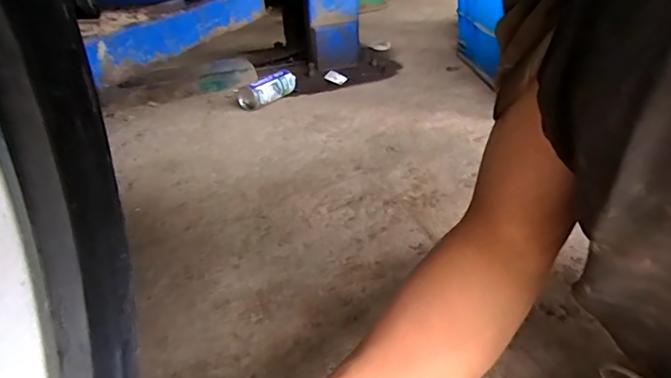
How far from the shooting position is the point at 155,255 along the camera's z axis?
665 mm

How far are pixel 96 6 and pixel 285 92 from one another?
3.406 ft

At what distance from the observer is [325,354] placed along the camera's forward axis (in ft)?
1.637

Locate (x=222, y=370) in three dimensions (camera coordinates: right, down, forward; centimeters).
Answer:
(-12.0, 19.0, 48.9)

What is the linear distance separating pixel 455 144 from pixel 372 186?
219 millimetres

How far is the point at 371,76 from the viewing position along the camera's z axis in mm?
1378

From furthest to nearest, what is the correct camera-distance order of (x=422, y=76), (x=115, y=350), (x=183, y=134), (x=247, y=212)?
(x=422, y=76) > (x=183, y=134) > (x=247, y=212) > (x=115, y=350)

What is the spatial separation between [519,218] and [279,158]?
69.0 cm

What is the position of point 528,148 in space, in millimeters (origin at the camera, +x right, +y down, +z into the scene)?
(109, -23, 258)

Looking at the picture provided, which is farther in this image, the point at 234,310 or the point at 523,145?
the point at 234,310

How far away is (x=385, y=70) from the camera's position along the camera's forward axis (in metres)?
1.431

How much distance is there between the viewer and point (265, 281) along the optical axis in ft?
1.980

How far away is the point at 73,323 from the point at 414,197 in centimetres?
63.6

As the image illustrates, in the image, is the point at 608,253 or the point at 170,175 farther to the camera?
the point at 170,175

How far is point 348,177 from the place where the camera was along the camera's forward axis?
0.831 meters

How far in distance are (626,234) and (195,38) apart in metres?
0.914

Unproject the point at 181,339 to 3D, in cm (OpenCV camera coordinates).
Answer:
(-17.7, 17.1, 53.1)

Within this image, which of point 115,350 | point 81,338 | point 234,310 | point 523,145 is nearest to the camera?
point 81,338

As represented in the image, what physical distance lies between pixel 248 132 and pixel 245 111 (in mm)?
137

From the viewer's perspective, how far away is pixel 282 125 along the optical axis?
108.9cm

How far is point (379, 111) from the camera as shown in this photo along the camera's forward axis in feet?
3.665

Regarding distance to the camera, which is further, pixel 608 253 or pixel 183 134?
pixel 183 134

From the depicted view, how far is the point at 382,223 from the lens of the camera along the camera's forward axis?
2.275 feet
